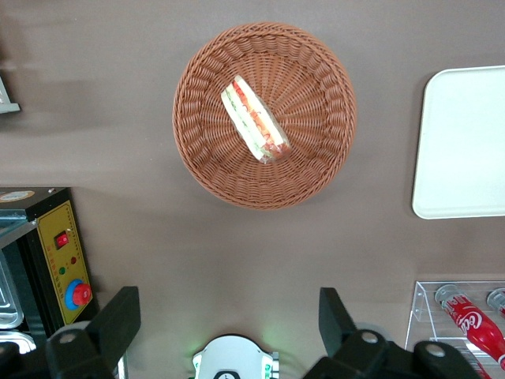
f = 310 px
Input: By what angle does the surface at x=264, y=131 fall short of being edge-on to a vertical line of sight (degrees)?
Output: about 50 degrees
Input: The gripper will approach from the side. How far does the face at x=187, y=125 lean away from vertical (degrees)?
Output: about 27 degrees
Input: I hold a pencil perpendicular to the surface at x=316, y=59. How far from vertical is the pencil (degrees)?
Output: about 66 degrees
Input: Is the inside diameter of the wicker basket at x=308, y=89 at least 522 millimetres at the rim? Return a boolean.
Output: false
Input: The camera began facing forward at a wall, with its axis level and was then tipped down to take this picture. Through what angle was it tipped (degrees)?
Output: about 71 degrees
